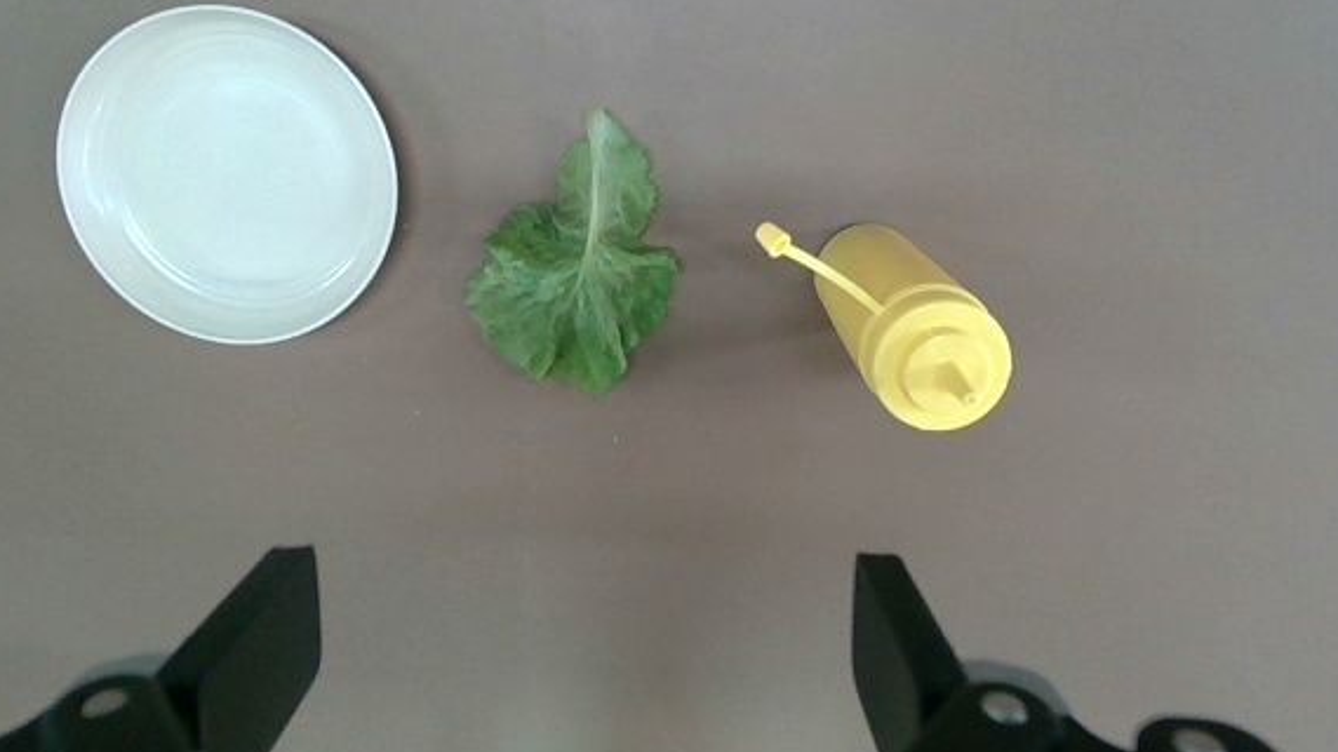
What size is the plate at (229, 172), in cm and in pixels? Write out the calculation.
Physical span: about 19.8 cm
Edge pixels: (57, 173), (396, 173)
Span in pixels = 396 - 57 = 339 px
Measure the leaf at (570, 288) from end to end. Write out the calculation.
Physical span: about 14.0 cm
Edge pixels: (510, 360), (655, 187)
Span in pixels = sqrt((655 - 510)^2 + (360 - 187)^2) = 226 px
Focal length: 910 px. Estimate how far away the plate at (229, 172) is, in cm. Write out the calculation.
Distance from the camera = focal length * physical span / span in pixels = 910 * 19.8 / 339 = 53.2 cm
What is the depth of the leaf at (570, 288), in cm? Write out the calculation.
Distance from the camera = focal length * physical span / span in pixels = 910 * 14.0 / 226 = 56.4 cm
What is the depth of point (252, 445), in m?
0.589
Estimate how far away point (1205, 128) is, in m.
0.537
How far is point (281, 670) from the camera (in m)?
0.135
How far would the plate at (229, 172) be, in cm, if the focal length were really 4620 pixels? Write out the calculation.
Distance from the camera = focal length * physical span / span in pixels = 4620 * 19.8 / 339 = 269.8 cm
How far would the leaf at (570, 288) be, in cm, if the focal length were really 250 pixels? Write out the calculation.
Distance from the camera = focal length * physical span / span in pixels = 250 * 14.0 / 226 = 15.5 cm
